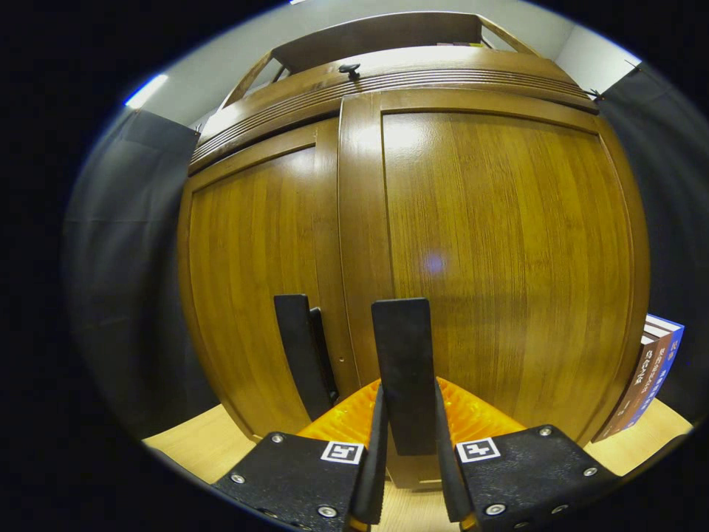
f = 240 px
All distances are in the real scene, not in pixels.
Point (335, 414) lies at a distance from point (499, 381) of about 0.148 m.
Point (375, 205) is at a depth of 0.170 m.
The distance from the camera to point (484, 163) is 0.152 m.
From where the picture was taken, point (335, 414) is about 0.099 m away.
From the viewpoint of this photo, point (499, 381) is 0.154 m away.
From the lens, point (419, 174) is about 0.166 m away.
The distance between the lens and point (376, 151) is 0.170 m.
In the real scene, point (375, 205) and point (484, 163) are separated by 0.097 m, point to point.
